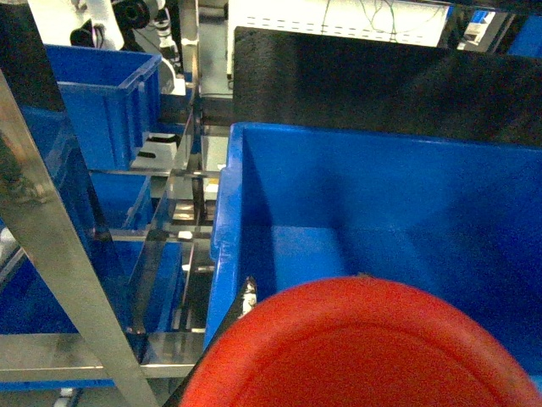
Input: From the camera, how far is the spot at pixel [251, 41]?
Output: roughly 0.402 metres
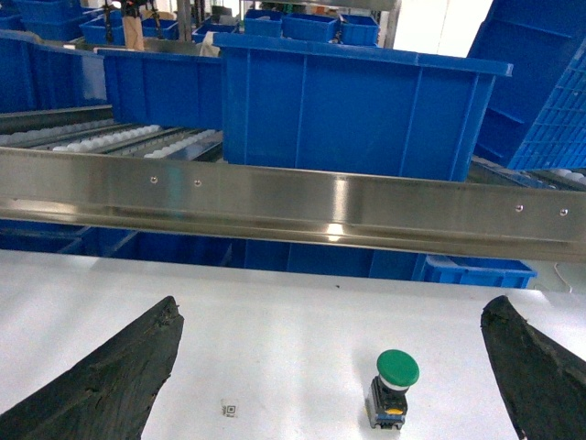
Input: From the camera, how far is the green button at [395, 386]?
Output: roughly 0.317 metres
